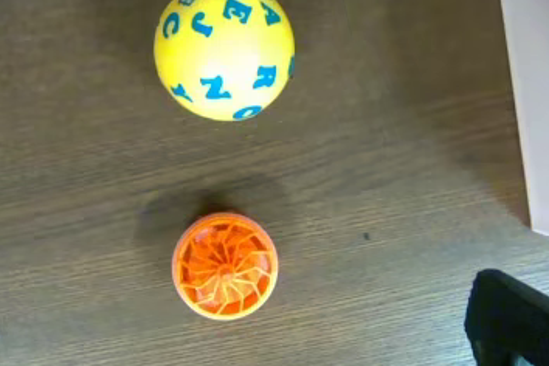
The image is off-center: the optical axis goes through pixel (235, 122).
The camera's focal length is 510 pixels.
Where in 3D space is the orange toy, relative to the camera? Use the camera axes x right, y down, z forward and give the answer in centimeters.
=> (-0.5, 6.8, 24.0)
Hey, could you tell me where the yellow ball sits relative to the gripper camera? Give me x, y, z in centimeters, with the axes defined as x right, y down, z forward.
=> (-0.4, -3.3, 21.1)
